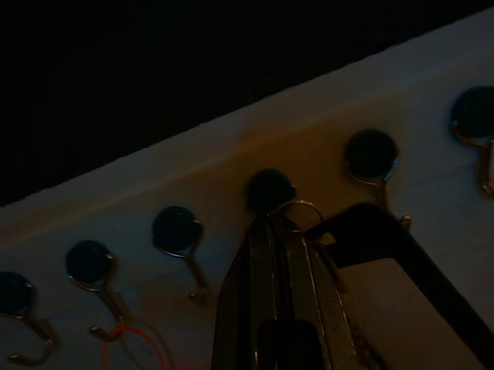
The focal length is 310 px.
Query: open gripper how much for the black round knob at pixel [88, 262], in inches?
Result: 0.8 inches
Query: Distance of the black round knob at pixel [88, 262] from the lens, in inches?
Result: 5.2 inches
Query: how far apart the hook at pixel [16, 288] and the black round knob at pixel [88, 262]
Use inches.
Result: 1.4 inches
